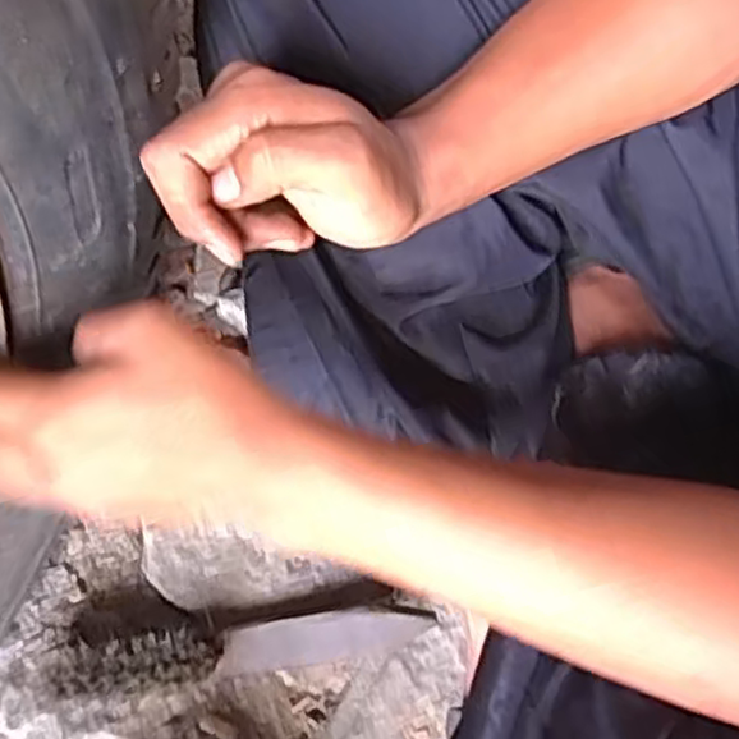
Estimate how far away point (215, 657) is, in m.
0.518
